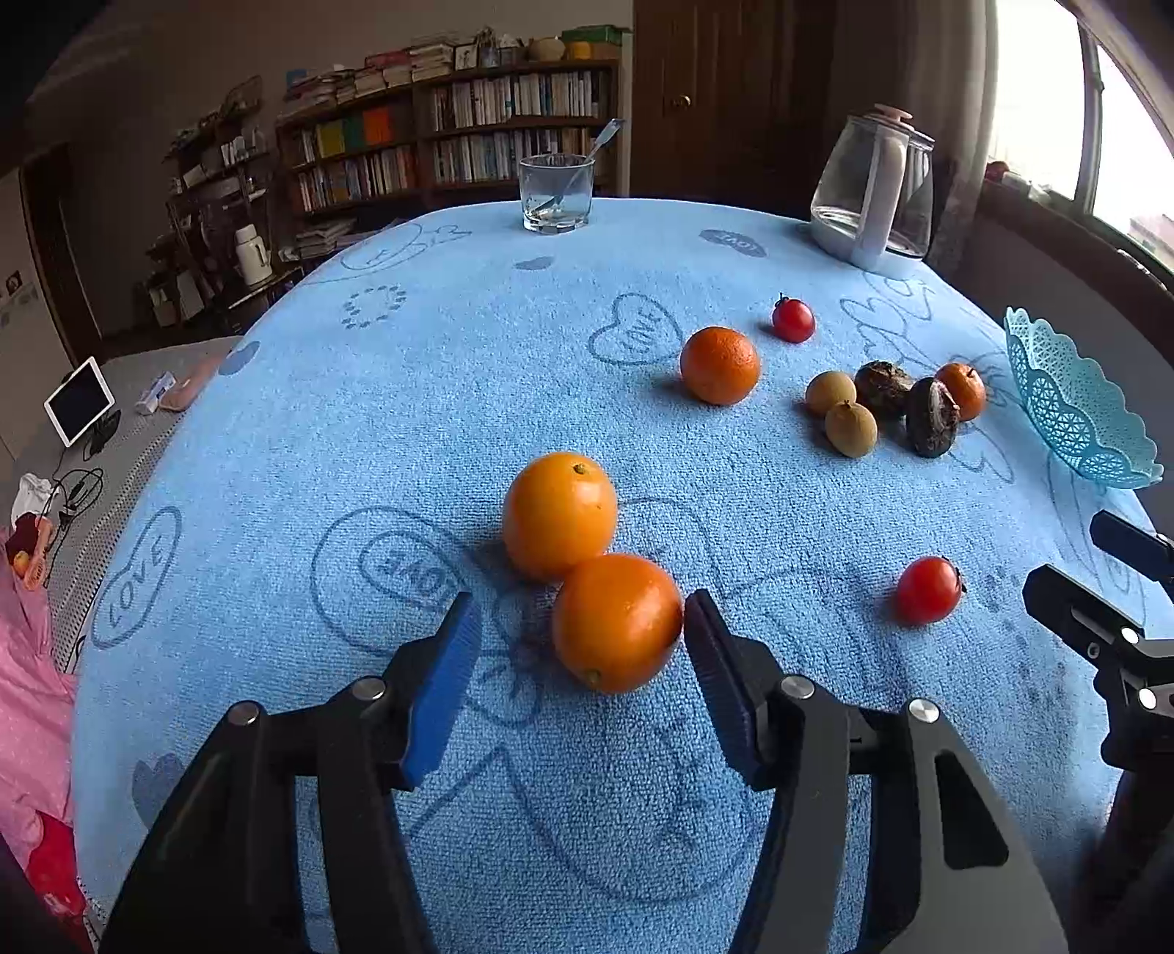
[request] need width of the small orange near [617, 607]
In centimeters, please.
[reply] Somewhere near 3.4 cm.
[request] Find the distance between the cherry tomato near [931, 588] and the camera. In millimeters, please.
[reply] Maybe 124 mm.
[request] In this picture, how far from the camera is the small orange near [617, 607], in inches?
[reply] Estimated at 4.3 in.
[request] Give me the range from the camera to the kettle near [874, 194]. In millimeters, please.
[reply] Roughly 294 mm.
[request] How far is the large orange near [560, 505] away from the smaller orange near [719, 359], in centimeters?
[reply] ~11.6 cm
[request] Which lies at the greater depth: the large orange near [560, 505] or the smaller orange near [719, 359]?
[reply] The smaller orange is deeper.
